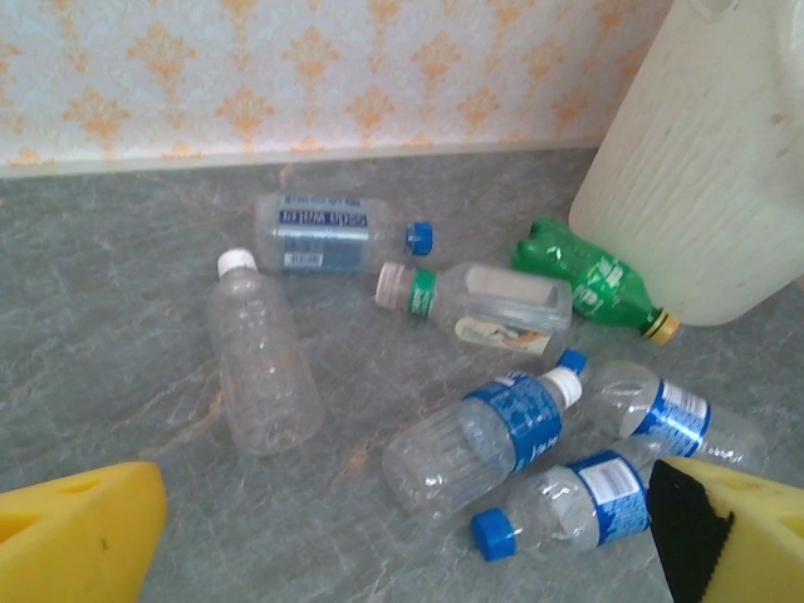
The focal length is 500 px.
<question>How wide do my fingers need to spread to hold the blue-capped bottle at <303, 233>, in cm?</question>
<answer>Something like 6.5 cm.</answer>
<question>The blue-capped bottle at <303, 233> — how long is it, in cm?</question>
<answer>Around 15.9 cm long.</answer>
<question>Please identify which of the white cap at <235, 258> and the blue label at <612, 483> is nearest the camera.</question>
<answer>That's the blue label.</answer>
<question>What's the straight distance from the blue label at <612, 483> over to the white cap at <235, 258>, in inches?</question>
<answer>About 12.7 in, straight-line.</answer>
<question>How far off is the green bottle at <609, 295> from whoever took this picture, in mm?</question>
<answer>About 443 mm.</answer>
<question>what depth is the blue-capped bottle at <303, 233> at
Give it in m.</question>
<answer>Looks like 0.416 m.</answer>
